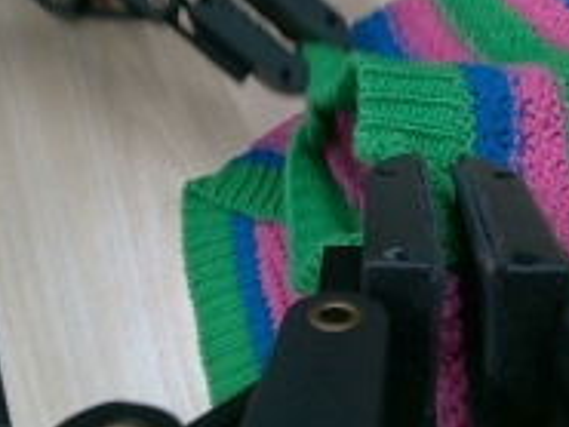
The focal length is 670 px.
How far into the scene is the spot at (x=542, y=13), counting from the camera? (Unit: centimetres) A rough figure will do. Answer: approximately 19cm
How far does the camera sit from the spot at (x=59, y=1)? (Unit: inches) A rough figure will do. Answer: approximately 6in
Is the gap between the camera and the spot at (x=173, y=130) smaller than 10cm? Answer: nope
